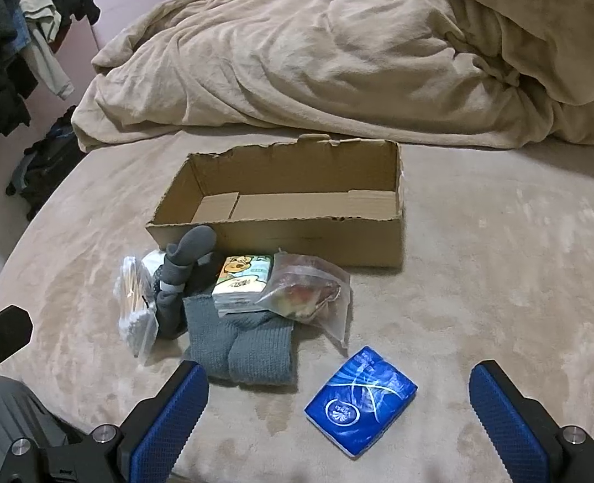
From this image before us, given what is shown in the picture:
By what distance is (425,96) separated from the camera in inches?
15.97

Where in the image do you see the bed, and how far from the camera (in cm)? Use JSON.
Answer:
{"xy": [564, 291], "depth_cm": 25.3}

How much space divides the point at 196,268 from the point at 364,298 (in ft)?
0.517

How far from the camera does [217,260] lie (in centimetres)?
32.5

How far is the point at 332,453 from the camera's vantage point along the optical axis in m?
0.223

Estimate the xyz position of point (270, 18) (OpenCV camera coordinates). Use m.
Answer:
(-0.062, -0.417, 0.539)

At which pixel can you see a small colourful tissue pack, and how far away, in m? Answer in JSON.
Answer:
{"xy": [241, 283], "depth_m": 0.279}

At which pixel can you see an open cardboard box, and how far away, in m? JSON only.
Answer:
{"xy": [288, 203], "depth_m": 0.400}

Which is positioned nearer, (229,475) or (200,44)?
(229,475)

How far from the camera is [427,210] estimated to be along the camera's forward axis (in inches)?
14.22

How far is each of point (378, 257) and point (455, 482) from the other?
20.3cm

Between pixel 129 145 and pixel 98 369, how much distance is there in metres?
0.500

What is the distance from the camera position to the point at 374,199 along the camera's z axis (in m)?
0.374

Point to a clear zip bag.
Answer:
[306, 294]

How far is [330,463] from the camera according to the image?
219 millimetres

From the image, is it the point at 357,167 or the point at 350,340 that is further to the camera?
the point at 357,167

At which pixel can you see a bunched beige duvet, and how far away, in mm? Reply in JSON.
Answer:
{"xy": [398, 48], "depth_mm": 379}

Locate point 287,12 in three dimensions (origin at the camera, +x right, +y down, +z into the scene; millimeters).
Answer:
(-31, -433, 541)

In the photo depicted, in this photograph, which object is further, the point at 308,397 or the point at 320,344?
the point at 320,344

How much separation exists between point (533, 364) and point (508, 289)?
78mm

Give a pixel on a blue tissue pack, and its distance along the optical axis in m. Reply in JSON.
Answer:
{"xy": [361, 408], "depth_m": 0.226}

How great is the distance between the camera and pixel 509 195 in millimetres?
355

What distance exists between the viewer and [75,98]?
147.8cm
